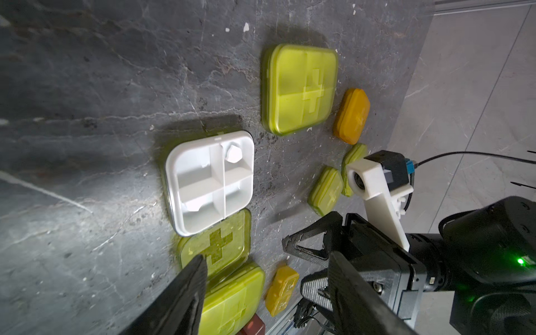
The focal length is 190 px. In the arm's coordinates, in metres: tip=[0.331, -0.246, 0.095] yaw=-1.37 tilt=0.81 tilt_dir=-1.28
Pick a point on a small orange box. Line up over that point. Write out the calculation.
Small orange box: pixel (351, 115)
Spot straight below the gripper: (201, 206)
Gap right in the image ≈ 0.228 m
Gap up in the image ≈ 0.032 m
Image right, in the arm's axes = (cos(yaw), sin(yaw)) = (cos(-1.37), sin(-1.37)) = (0.199, -0.980)
Image up, in the arm's axes = (-sin(yaw), cos(yaw)) = (0.980, 0.199)
Move = gap right · image right + gap up · image up = 0.228 · (0.199, -0.980) + 0.032 · (0.980, 0.199) = (0.077, -0.217) m
Target = tip + move = (0.331, -0.246) + (0.077, -0.217) = (0.408, -0.463) m
Length of the move = √(0.077² + (-0.217)²) = 0.230 m
Lined up before the move (within 0.02 m)? 0.230 ≥ 0.02, so no
